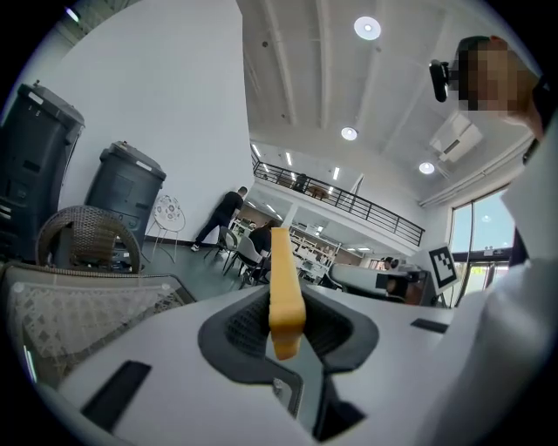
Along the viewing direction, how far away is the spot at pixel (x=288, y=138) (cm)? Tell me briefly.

Roughly 579 centimeters.

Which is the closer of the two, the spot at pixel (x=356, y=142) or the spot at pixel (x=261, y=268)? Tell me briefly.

Closer: the spot at pixel (x=261, y=268)

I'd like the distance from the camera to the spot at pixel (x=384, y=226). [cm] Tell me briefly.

Roughly 429 centimeters.

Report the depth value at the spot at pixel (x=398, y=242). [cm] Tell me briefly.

Looks like 373 centimeters.

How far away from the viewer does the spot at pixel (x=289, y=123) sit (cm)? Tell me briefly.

Somewhere near 563 centimeters.

